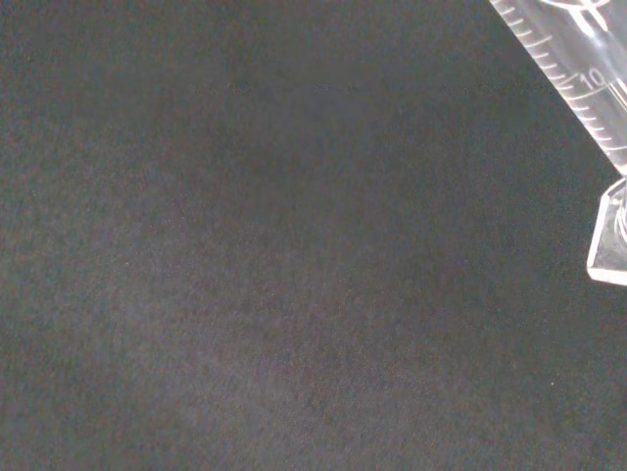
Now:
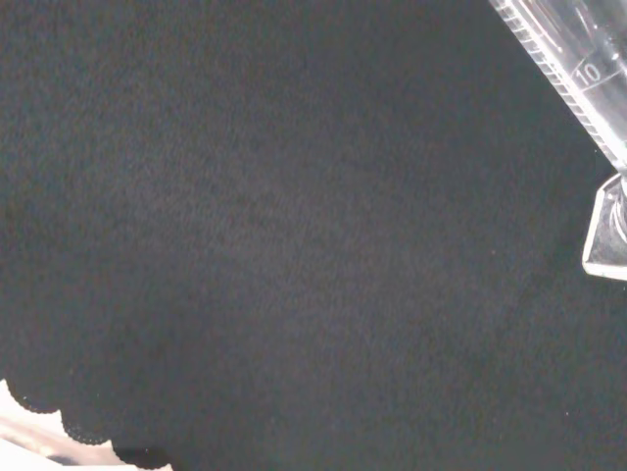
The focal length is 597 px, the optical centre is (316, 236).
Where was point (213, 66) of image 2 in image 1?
[224, 158]
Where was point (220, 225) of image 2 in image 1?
[219, 334]
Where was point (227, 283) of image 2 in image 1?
[222, 408]
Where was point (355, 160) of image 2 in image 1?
[376, 262]
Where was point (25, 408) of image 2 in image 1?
out of view
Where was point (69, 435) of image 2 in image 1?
out of view
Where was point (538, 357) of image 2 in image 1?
out of view
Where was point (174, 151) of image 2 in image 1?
[176, 248]
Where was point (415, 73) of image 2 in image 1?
[444, 166]
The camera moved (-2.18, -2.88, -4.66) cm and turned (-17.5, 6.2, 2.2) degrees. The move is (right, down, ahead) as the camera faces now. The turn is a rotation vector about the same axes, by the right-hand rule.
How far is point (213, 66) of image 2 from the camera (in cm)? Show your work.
In image 1: (224, 158)
Lens distortion: small
Corrected for the turn = (224, 158) rotated by (17.5, -6.2, -2.2) degrees = (137, -41)
Shift in y = -41 - 66 = -107 px
Pixels from centre = -41 - 236 = -277 px
Depth = (focal length · move down - pixels from centre · move ahead) / shift = (597 · (-2.88) - (-277) · (-4.66)) / (-107) = (-1719.36 - 1290.82) / (-107) = -3010.18 / (-107) = 28.1 cm
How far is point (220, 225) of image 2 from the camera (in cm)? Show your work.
In image 1: (219, 334)
Lens distortion: small
Corrected for the turn = (219, 334) rotated by (17.5, -6.2, -2.2) degrees = (152, 155)
Shift in y = 155 - 225 = -70 px
Pixels from centre = 155 - 236 = -81 px
Depth = (focal length · move down - pixels from centre · move ahead) / shift = (597 · (-2.88) - (-81) · (-4.66)) / (-70) = (-1719.36 - 377.46) / (-70) = -2096.82 / (-70) = 30.0 cm
